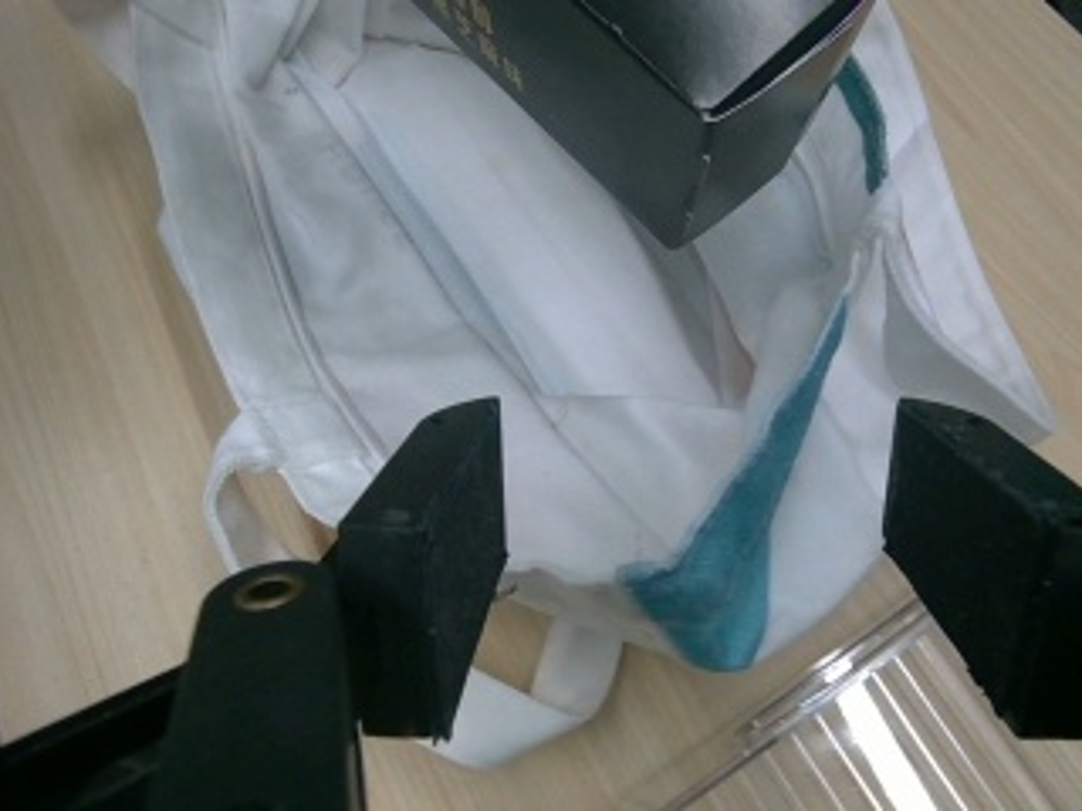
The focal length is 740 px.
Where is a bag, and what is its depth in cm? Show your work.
Location: (478, 305)
Opposite edges: (238, 395), (979, 272)
Size in pixels = sqrt((979 - 238)**2 + (395 - 272)**2) = 751 px
Real size ~ 27.7 cm
Depth = focal length * real size / size in pixels = 740 * 27.7 / 751 = 27.3 cm
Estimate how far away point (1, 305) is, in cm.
25.1
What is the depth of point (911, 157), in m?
0.333
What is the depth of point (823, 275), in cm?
23.7
